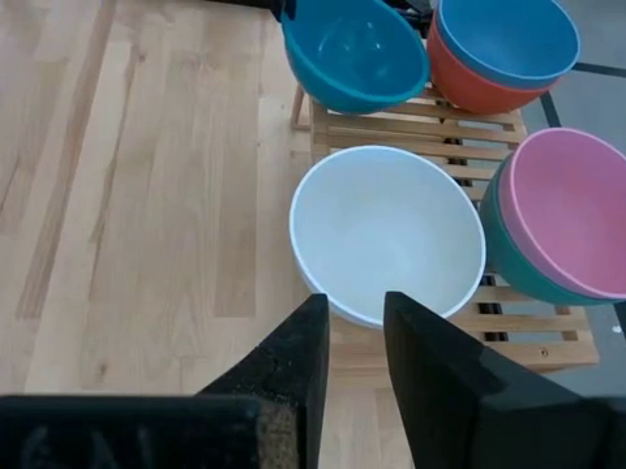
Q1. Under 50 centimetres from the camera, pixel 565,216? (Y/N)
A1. Y

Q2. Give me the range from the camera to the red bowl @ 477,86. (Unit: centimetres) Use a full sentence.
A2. From where the picture was taken, the red bowl @ 477,86 is about 41.3 centimetres away.

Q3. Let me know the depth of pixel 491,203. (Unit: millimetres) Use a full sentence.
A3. In camera coordinates, pixel 491,203 has a depth of 342 millimetres.

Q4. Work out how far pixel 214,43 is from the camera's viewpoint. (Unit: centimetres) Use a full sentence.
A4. The z-distance from the camera to pixel 214,43 is 69.5 centimetres.

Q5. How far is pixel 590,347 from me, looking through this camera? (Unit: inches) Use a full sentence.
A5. From the lens, pixel 590,347 is about 14.6 inches away.

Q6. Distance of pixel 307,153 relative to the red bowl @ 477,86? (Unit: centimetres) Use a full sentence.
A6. The vector from the red bowl @ 477,86 to pixel 307,153 has a length of 27.8 centimetres.

